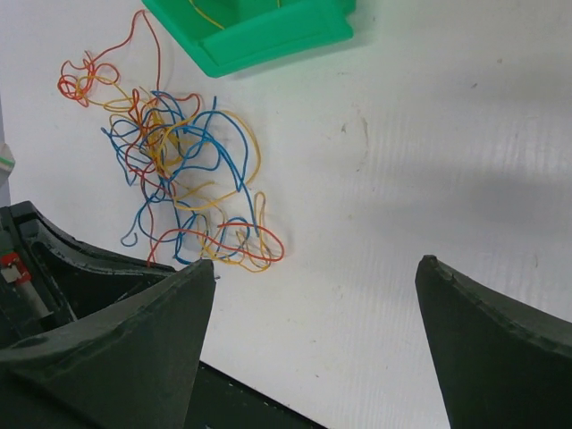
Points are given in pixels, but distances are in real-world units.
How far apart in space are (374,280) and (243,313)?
138 millimetres

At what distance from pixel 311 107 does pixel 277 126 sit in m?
0.03

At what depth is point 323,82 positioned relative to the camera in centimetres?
26.7

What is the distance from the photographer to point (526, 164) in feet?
0.64

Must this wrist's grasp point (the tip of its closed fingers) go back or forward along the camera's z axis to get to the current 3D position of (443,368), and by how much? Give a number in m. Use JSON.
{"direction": "back", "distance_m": 0.035}

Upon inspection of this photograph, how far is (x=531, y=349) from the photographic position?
0.218 feet

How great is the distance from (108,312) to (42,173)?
0.55 metres

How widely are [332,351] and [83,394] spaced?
0.25 meters

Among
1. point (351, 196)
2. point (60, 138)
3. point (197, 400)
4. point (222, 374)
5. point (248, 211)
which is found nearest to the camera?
point (351, 196)

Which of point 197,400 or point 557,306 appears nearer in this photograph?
point 557,306

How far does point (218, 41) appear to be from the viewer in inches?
10.41

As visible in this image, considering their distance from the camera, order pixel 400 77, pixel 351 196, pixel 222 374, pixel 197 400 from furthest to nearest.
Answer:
pixel 197 400
pixel 222 374
pixel 351 196
pixel 400 77

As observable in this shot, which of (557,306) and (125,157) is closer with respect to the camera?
(557,306)

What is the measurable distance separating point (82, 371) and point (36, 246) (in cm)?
19.7

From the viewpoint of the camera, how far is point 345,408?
29.3 cm

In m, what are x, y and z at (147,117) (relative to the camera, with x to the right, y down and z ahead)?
(-0.137, -0.097, 0.394)

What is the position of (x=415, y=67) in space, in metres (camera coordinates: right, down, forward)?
(0.078, -0.089, 0.227)

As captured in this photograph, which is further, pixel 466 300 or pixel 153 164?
pixel 153 164

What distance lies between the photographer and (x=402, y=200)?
24.3 centimetres

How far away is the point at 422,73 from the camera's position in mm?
225

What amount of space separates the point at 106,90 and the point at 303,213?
0.28 meters

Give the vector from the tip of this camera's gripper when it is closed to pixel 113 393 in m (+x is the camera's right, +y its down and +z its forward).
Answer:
(-0.044, 0.019, -0.070)

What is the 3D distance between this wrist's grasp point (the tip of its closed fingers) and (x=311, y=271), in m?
0.15

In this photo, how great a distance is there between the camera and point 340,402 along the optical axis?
0.968ft

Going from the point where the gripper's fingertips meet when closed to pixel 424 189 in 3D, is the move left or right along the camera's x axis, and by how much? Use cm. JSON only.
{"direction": "right", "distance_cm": 7.6}

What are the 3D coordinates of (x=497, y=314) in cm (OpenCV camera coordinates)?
(4.8, 2.3, 8.3)

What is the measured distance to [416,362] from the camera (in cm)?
25.1
